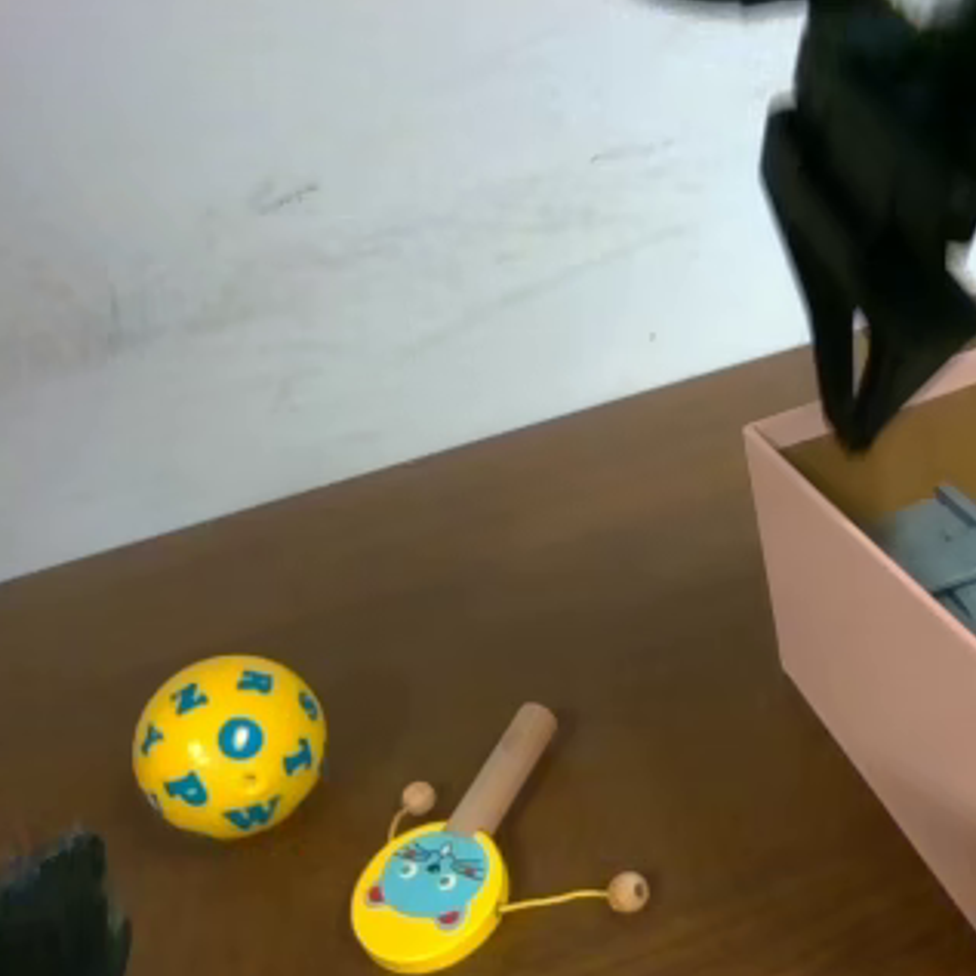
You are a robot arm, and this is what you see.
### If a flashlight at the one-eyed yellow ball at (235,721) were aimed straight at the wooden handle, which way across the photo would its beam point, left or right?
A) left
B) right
B

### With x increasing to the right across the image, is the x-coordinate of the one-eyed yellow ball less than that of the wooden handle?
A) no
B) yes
B

